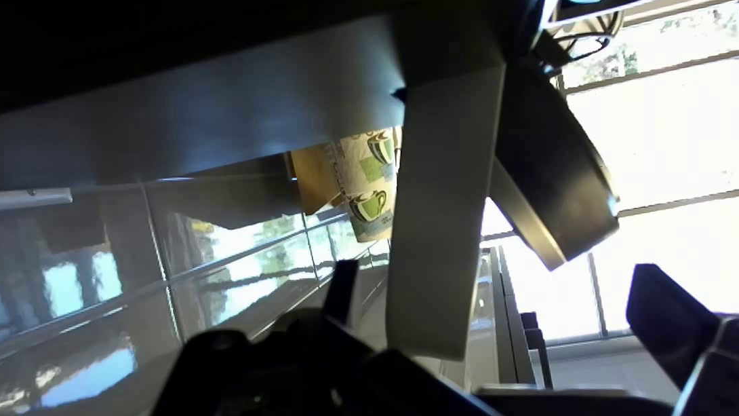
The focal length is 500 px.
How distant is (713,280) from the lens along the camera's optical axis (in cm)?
276.2

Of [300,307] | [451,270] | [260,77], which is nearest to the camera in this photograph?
[260,77]

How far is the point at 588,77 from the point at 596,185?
9.983 ft

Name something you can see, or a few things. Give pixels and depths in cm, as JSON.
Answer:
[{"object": "tiled wall", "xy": [96, 303], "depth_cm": 42.8}, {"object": "flat grey bar", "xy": [442, 215], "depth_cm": 17.6}, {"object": "lid", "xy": [557, 186], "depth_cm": 18.0}]

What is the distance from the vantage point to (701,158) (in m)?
2.722

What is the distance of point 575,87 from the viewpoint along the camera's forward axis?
289.8cm

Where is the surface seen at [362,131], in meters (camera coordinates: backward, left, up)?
(-0.270, 0.004, 0.041)

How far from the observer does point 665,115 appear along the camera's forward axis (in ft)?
9.076

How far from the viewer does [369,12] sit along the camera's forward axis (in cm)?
9.7

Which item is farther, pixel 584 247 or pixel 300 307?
pixel 300 307

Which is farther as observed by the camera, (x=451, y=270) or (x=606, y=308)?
(x=606, y=308)

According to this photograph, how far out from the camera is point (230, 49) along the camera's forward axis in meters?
0.103

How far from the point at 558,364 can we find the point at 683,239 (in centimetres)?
103.1

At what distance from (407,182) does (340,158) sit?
0.380 m

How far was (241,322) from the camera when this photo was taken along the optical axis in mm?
649

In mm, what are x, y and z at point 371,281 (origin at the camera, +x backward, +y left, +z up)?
(-1288, -5, -191)

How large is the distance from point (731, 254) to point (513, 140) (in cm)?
325.7

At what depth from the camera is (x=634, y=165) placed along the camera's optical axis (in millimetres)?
2841
